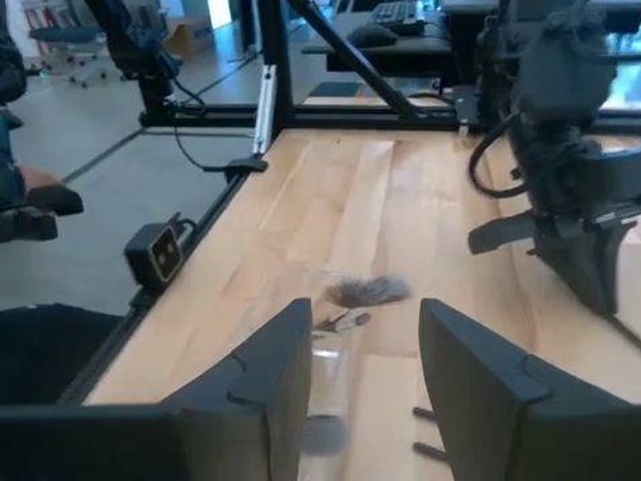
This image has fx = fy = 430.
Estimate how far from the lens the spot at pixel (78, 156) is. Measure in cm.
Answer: 285.2
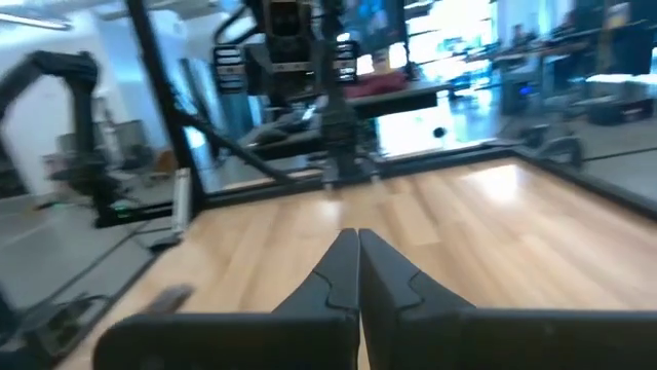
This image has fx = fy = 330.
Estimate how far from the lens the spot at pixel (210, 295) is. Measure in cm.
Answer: 44.9
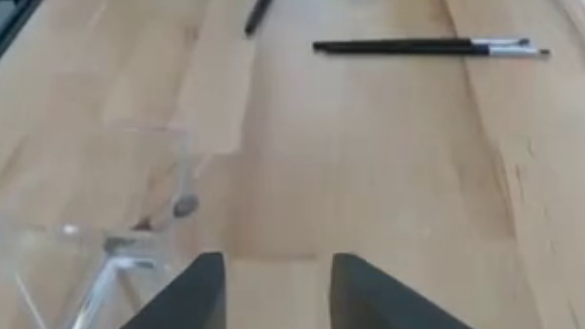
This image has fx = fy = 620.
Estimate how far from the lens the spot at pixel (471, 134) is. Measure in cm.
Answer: 35.8
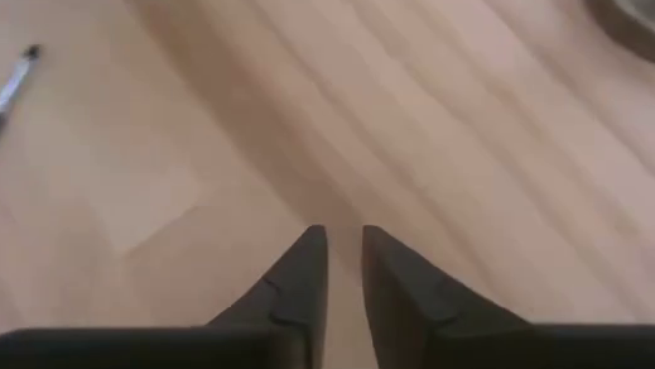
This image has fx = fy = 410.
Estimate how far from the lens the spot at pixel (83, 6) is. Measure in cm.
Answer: 19.4
